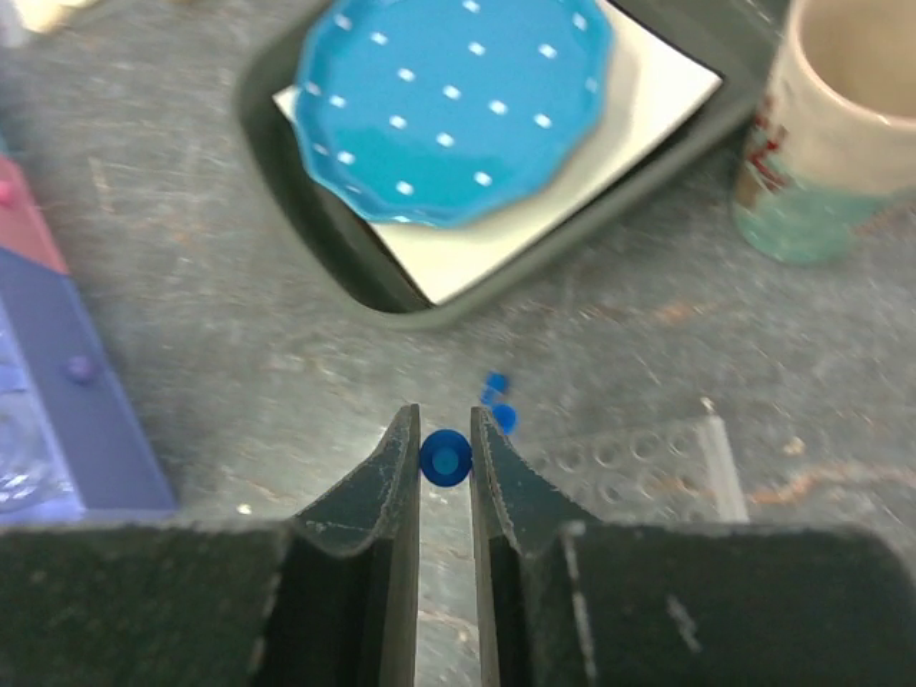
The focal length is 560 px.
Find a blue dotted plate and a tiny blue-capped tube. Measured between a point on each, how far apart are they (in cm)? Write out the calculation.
Blue dotted plate: at (440, 108), depth ~ 34.6 cm
Tiny blue-capped tube: at (447, 450), depth ~ 13.3 cm
Difference in the image plane ~ 17.2 cm
Depth difference = 34.6 - 13.3 = 21.3 cm
Total distance = sqrt(difference in the image plane**2 + depth difference**2) = sqrt(17.2**2 + 21.3**2) = 27.4 cm
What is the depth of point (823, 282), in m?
0.31
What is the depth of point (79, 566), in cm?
3.3
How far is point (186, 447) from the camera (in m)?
0.38
